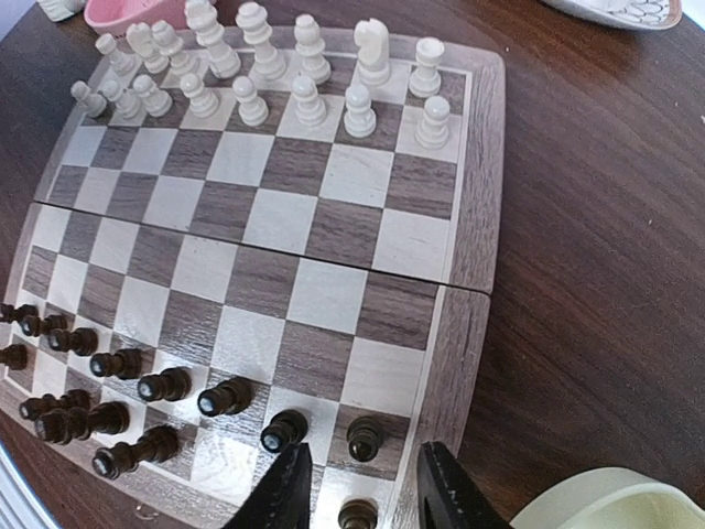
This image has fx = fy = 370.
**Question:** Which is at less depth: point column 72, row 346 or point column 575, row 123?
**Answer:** Point column 72, row 346 is nearer.

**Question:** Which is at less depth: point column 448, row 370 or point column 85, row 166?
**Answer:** Point column 448, row 370 is nearer.

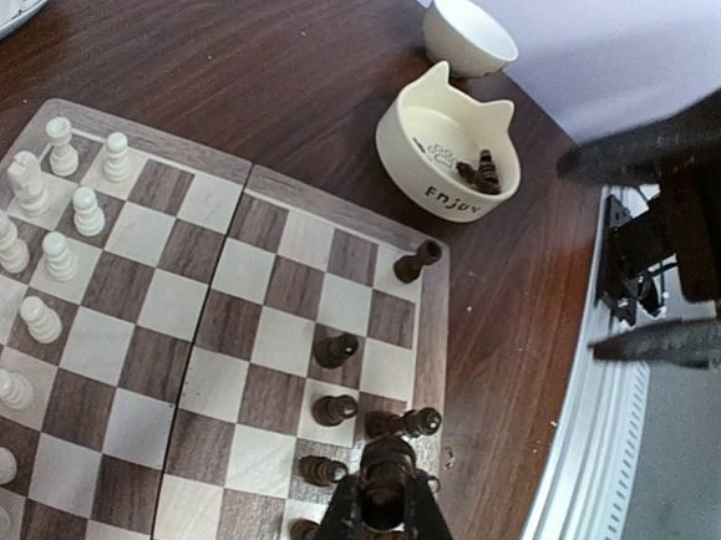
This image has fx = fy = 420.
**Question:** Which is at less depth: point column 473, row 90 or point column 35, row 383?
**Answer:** Point column 35, row 383 is nearer.

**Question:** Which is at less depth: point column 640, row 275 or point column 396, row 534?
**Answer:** Point column 396, row 534 is nearer.

